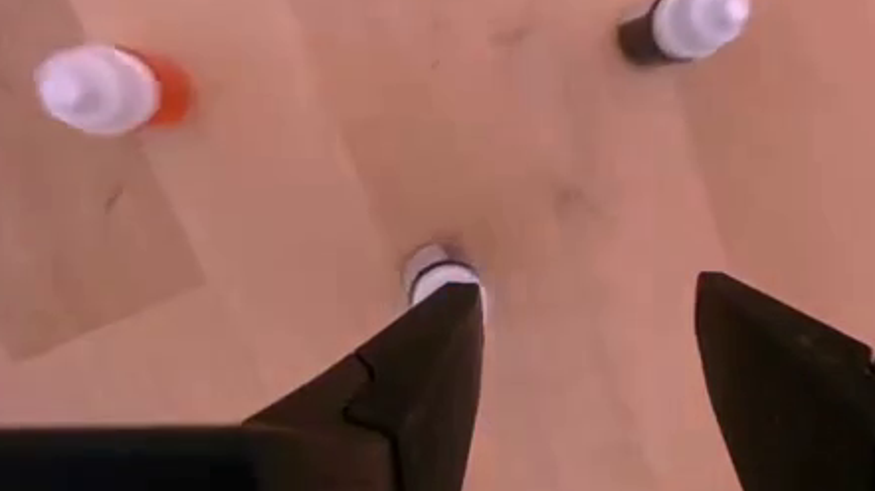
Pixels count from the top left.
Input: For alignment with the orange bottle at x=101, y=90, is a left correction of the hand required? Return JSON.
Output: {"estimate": true}
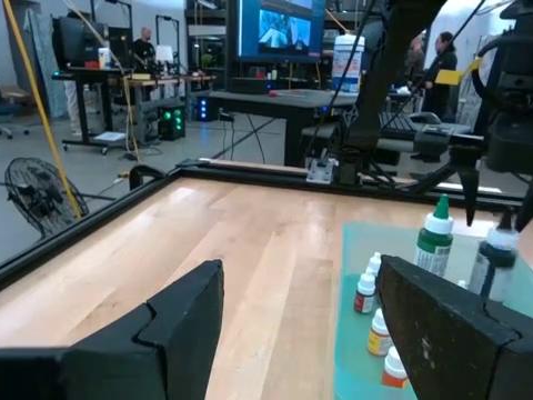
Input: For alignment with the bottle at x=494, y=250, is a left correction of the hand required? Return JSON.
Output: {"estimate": false}
